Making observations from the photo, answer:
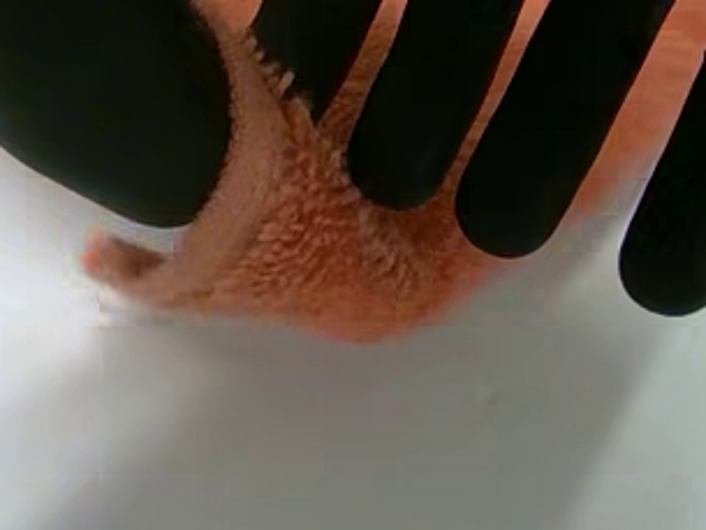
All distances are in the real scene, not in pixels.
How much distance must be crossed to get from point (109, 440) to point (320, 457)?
3.8 cm

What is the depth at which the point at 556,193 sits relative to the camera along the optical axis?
12.7 cm

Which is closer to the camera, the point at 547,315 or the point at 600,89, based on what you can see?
the point at 600,89

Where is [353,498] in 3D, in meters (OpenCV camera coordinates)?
(0.000, 0.043, 0.165)

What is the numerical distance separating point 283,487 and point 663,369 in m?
0.093

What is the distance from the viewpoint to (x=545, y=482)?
17.7 centimetres

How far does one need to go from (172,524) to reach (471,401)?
0.064m

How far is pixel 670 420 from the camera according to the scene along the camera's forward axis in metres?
0.195

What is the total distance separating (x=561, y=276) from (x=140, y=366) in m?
0.099

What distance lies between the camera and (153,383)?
17.0cm

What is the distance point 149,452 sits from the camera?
0.162 metres

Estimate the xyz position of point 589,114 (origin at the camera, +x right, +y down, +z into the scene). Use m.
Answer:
(0.033, -0.021, 0.126)

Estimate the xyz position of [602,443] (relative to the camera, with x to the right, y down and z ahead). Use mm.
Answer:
(52, 37, 187)

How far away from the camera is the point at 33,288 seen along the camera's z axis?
0.578 ft

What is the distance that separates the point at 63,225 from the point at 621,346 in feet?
0.405

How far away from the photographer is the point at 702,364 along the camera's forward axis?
8.19 inches

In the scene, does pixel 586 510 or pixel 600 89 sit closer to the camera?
pixel 600 89

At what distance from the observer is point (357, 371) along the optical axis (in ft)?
0.597

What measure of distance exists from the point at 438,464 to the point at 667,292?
0.227 ft

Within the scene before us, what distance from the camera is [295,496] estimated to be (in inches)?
6.42
